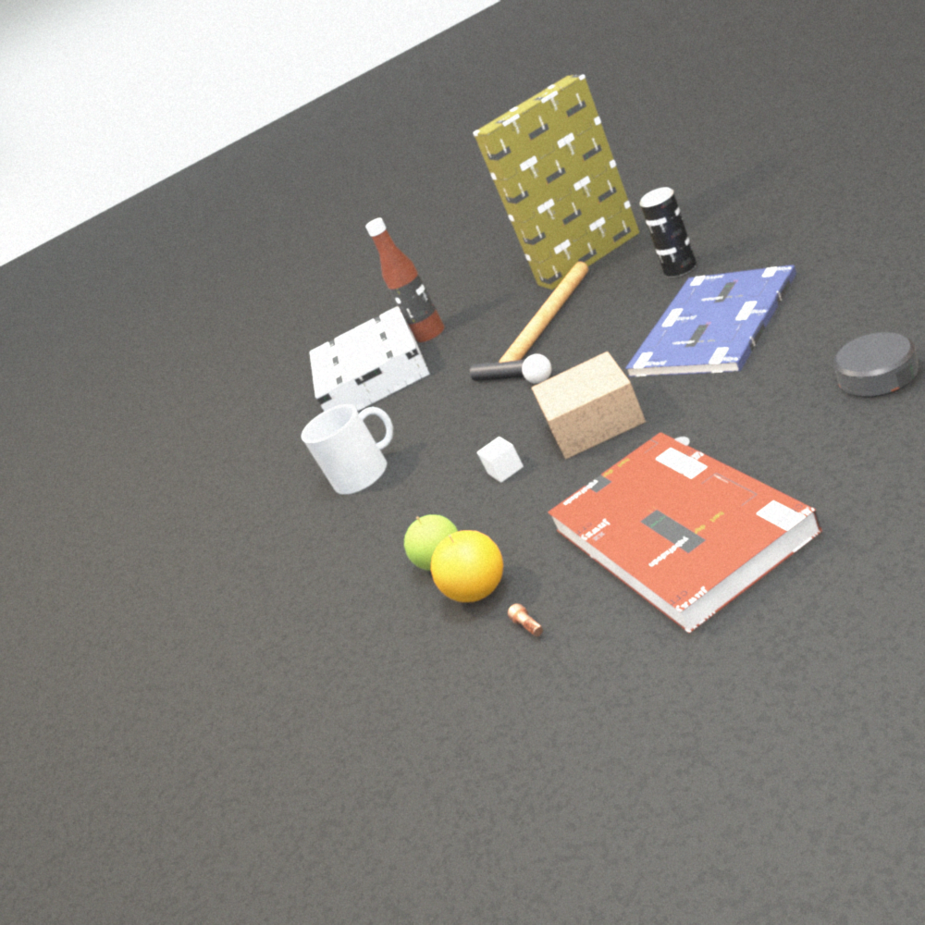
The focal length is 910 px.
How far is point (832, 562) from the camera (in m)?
0.85
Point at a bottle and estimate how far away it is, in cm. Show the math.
Pixel: (406, 286)
Opposite edges: (372, 221), (433, 337)
Size in pixels = sqrt((433 - 372)^2 + (337 - 221)^2) = 131 px
Real size ≈ 23.5 cm
Distance = focal length * real size / size in pixels = 910 * 23.5 / 131 = 163.2 cm
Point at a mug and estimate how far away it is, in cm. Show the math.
Pixel: (347, 447)
Opposite edges: (332, 408), (377, 478)
Size in pixels = sqrt((377 - 332)^2 + (478 - 408)^2) = 83 px
Real size ≈ 12.9 cm
Distance = focal length * real size / size in pixels = 910 * 12.9 / 83 = 141.4 cm
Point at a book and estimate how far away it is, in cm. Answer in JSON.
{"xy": [712, 323], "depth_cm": 126.3}
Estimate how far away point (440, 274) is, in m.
1.94
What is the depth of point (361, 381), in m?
1.54
